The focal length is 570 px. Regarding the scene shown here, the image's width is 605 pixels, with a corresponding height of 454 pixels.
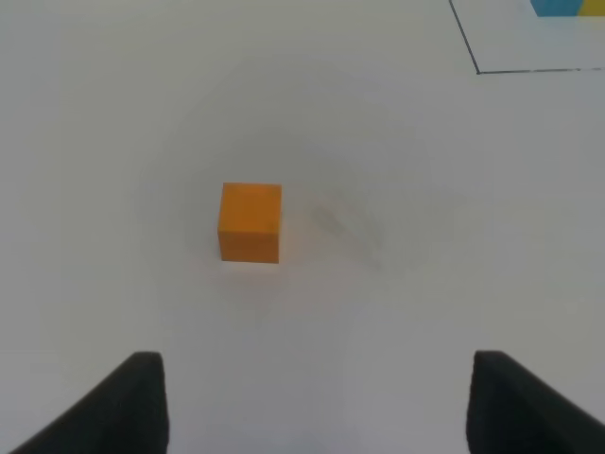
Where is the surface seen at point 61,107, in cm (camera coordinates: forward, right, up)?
(48.5, -20.0, 9.7)

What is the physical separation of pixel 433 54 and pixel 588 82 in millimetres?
140

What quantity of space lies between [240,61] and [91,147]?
15.4 cm

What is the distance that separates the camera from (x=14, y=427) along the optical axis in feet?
1.11

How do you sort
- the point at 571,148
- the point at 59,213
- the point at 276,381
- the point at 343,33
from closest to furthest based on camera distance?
the point at 276,381 → the point at 59,213 → the point at 571,148 → the point at 343,33

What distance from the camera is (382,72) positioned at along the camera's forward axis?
1.709 feet

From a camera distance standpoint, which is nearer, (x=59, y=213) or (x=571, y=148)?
(x=59, y=213)

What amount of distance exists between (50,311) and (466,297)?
10.97 inches

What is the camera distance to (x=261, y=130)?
0.48 metres

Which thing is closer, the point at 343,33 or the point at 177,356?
the point at 177,356

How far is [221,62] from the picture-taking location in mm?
521

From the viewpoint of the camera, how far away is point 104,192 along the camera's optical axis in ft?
1.44

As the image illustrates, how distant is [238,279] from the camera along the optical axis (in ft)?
1.31

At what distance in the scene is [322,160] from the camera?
0.46 meters

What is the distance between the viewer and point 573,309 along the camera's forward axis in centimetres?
39.3

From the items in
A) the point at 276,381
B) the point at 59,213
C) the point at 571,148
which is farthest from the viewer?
the point at 571,148

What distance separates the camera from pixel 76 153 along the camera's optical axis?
0.46 m

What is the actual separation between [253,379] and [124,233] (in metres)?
0.15

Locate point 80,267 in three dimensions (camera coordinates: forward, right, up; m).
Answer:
(0.400, -0.152, -0.030)

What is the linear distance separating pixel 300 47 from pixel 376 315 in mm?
275

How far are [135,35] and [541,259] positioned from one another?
1.318 feet

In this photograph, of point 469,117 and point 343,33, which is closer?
point 469,117

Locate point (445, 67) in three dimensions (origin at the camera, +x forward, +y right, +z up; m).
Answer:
(0.527, 0.131, 0.142)
